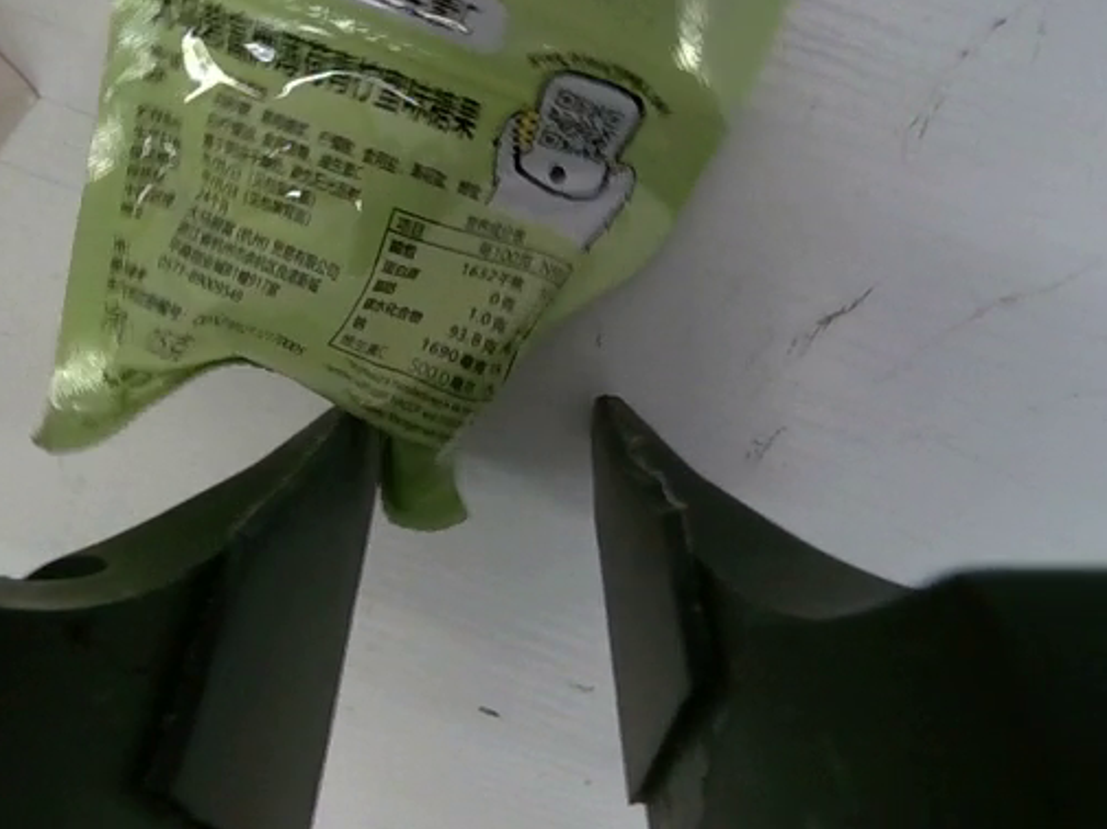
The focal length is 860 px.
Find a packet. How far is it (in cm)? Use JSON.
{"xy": [367, 132], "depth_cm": 10.7}
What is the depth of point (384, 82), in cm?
10.6
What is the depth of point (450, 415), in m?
0.12
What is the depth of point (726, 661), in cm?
6.0
